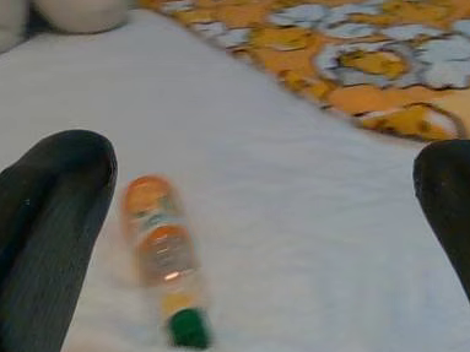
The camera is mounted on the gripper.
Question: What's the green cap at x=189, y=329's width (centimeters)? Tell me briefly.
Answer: Looks like 2.9 cm.

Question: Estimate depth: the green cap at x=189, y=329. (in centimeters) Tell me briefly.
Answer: The depth is 36.7 cm.

